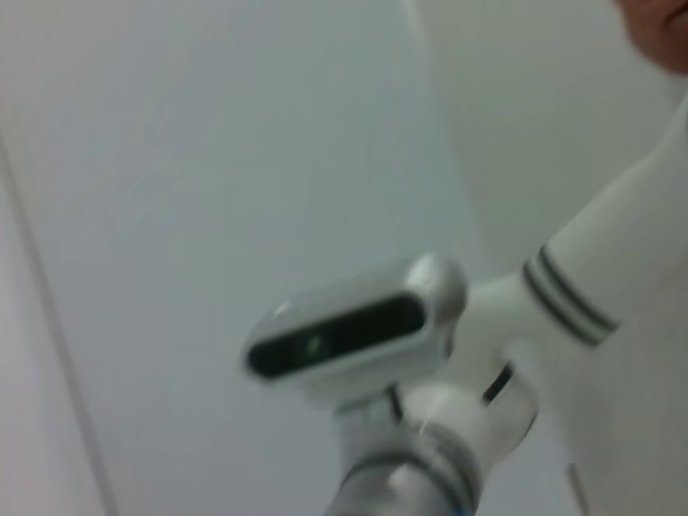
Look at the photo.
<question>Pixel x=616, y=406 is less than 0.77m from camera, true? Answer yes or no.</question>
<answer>No</answer>
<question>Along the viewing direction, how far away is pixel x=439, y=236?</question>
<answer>Roughly 0.84m from the viewpoint.</answer>
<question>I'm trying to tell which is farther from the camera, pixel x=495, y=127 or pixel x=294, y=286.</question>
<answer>Farther: pixel x=495, y=127</answer>
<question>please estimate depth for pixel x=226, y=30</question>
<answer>It's 0.89m away.</answer>
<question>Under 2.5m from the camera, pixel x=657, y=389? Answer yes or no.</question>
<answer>Yes</answer>
